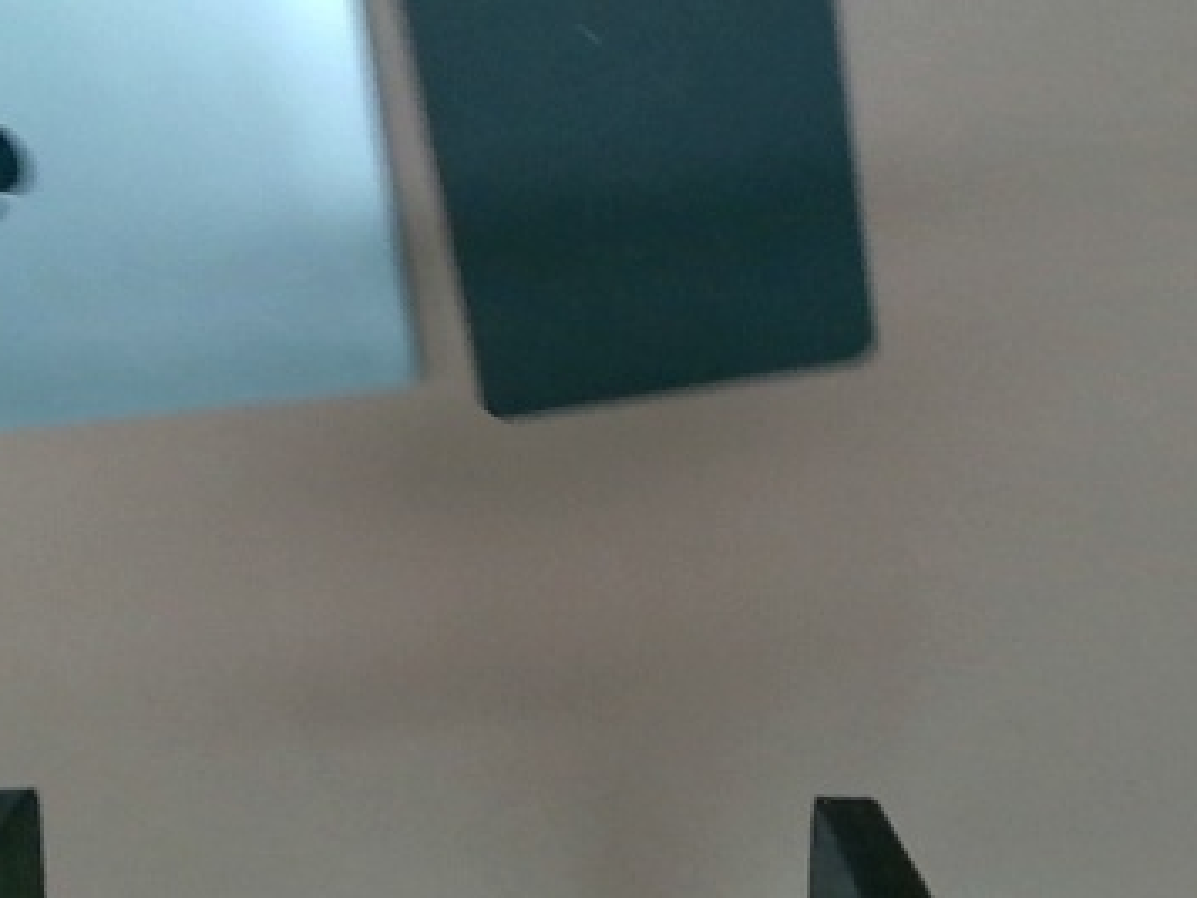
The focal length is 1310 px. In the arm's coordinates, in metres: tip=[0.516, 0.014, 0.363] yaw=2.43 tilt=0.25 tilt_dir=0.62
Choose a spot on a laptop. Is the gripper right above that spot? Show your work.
Laptop: pixel (1, 186)
Spot straight below the gripper: (539, 183)
Error right in the picture ≈ -0.211 m
Error up in the picture ≈ 0.004 m
Picture right, in the arm's axes = (cos(yaw), sin(yaw)) = (cos(2.43), sin(2.43)) = (-0.757, 0.653)
Picture up, in the arm's axes = (-sin(yaw), cos(yaw)) = (-0.653, -0.757)
Move = error right · picture right + error up · picture up = -0.211 · (-0.757, 0.653) + 0.004 · (-0.653, -0.757) = (0.157, -0.141) m
Target = tip + move = (0.516, 0.014) + (0.157, -0.141) = (0.673, -0.127) m
Distance to move = √(0.157² + (-0.141)²) = 0.211 m
Lined up (within 0.02 m)? 0.211 ≥ 0.02, so no
